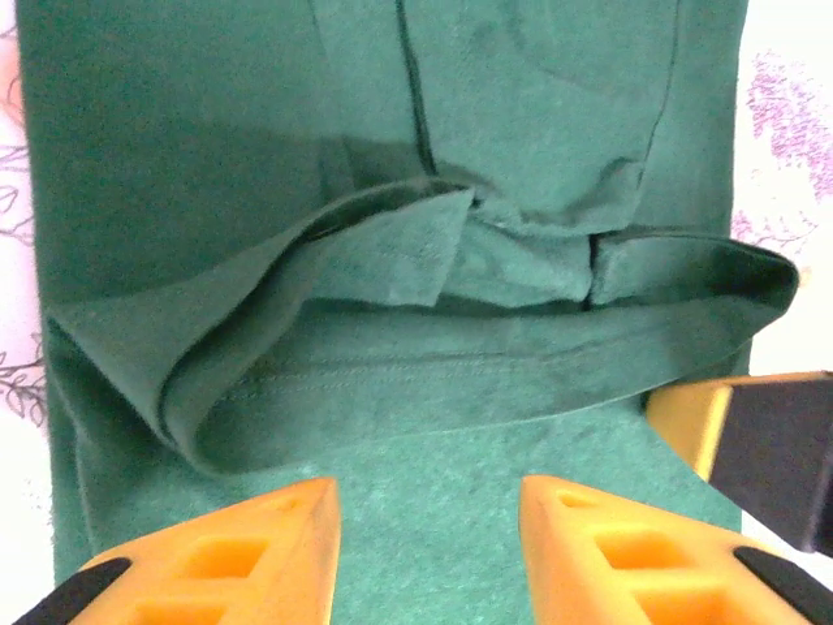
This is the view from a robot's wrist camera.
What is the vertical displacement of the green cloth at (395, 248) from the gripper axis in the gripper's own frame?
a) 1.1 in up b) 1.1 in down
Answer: a)
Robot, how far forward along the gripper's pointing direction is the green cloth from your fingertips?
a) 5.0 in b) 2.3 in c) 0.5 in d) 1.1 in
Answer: b)
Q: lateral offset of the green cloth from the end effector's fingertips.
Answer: 0.3 in left
